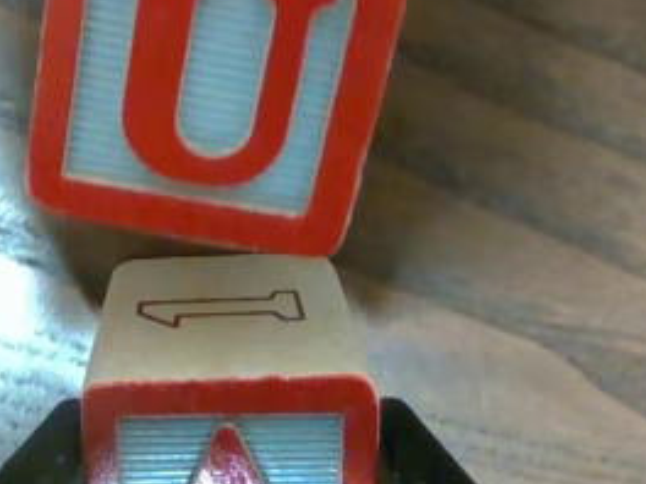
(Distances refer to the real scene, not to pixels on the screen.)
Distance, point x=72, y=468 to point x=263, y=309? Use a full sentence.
The distance from point x=72, y=468 to point x=263, y=309 is 2.7 centimetres.
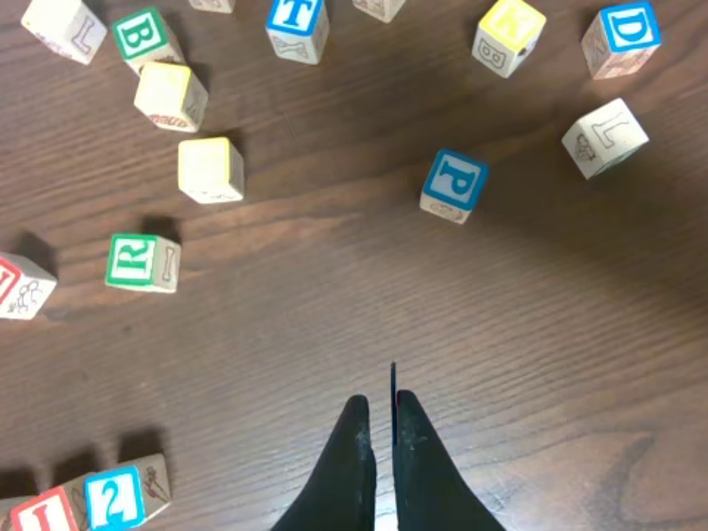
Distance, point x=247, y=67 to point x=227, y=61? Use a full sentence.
The distance from point x=247, y=67 to point x=227, y=61 is 1.4 centimetres.
